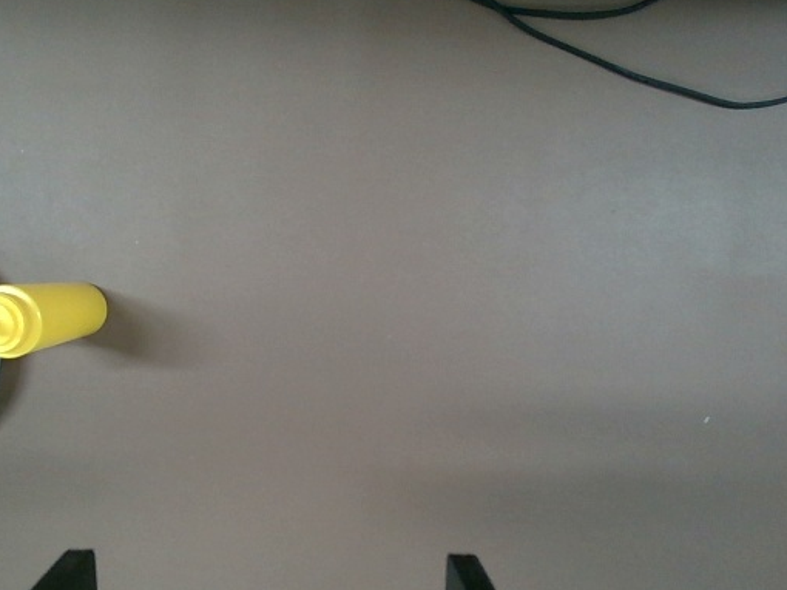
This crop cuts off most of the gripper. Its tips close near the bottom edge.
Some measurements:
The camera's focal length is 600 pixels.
Is the yellow bottle left or right of the robot hand?
Left.
What's the forward offset of the yellow bottle from the fingertips along the tool axis? Measure in centimeters.
22.5 cm.
As seen by the hand camera, should the hand move up or down to line up on the yellow bottle?
Up.
